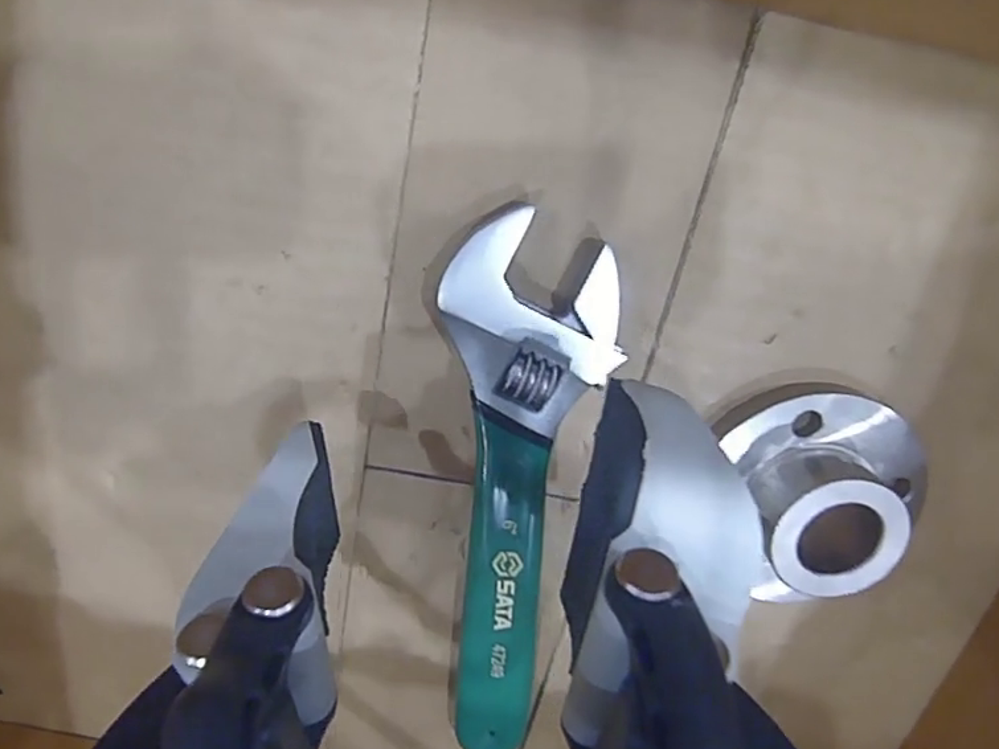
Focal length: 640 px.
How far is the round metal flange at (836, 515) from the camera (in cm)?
14.2
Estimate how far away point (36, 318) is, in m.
0.14
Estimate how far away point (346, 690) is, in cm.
18.5
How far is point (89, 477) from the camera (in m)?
0.16
